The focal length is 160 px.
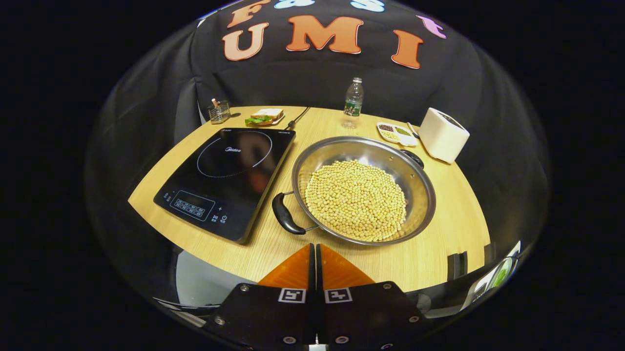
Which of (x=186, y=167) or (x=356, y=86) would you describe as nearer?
(x=186, y=167)

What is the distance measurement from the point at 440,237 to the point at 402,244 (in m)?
0.11

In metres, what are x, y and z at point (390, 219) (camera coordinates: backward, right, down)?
(-0.260, 0.145, 0.084)

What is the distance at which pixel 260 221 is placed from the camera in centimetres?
26.9

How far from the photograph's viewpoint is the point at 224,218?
0.22 m

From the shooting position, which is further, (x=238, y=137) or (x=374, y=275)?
(x=238, y=137)

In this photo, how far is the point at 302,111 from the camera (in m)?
0.67

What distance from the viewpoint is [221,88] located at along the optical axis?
2.342 ft

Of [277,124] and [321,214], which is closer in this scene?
[321,214]

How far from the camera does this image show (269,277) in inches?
3.35

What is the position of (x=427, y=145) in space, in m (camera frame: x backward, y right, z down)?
(-0.445, 0.412, -0.139)

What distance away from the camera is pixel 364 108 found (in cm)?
70.8

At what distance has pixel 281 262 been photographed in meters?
0.22

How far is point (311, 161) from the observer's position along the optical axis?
320 mm

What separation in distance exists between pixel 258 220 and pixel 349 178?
212 millimetres

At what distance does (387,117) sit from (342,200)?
68.7 cm

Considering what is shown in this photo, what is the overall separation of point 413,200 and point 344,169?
171 millimetres

